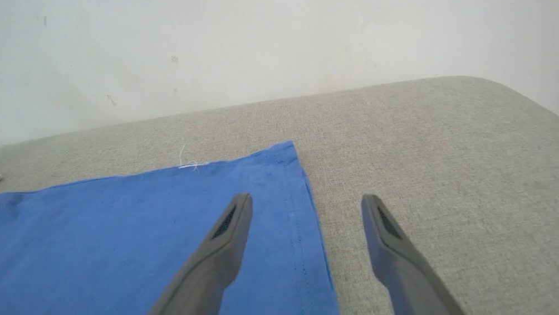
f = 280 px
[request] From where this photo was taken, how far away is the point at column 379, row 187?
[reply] approximately 0.196 m
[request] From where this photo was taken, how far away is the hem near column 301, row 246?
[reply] approximately 0.169 m
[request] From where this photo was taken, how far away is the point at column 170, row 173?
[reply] approximately 0.252 m
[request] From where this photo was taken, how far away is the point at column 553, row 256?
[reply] approximately 0.136 m
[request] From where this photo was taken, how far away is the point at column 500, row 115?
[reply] approximately 0.253 m
